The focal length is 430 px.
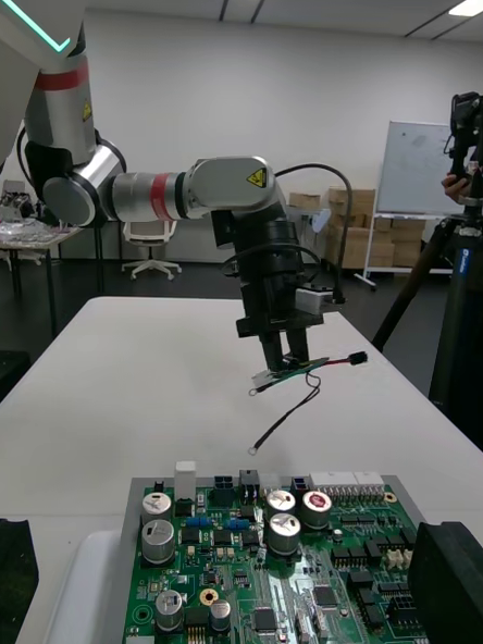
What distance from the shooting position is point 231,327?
1.064m

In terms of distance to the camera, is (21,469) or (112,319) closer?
(21,469)

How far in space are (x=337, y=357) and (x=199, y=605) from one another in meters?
0.755

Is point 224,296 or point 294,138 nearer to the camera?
point 224,296

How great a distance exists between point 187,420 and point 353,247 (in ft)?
16.055

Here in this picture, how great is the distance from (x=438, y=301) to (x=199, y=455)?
14.823ft

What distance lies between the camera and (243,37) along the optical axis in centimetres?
481.1

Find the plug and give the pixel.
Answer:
[355, 358]

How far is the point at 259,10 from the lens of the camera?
4.555 m

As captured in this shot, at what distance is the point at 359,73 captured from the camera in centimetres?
507.1

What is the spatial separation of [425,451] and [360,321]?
10.695 feet

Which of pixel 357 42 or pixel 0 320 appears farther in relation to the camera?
pixel 357 42

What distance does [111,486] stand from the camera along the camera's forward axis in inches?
19.09

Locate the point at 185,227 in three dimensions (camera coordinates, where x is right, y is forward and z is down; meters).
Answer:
(-0.680, 5.172, -1.137)

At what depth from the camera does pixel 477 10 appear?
4.508 metres

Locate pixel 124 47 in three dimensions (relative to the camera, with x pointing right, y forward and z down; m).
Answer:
(-1.296, 4.690, -3.046)

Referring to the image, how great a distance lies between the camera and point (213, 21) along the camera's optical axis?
474.9cm

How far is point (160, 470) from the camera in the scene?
0.519 metres
